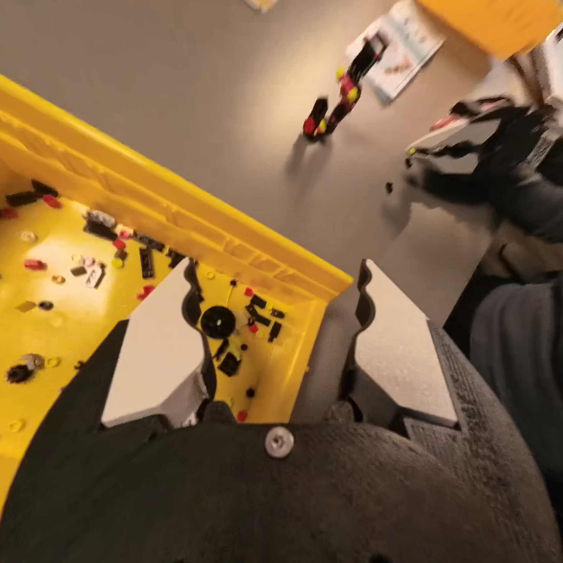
- Depth estimate for the bin at column 213, row 213, please.
- Around 15.0 centimetres.
- Give me the depth of pixel column 508, row 19.
- Around 46.7 centimetres.
- What is the depth value of pixel column 136, row 107?
- Around 23.8 centimetres.
- For pixel column 522, row 46 and pixel column 218, row 407, which is farther from the camera?
- Pixel column 522, row 46.
- Verify: pixel column 308, row 283 has smaller depth from the camera than pixel column 182, row 500.
- No.
- What distance separates pixel column 98, row 160 from the camera?
- Around 14.1 centimetres.
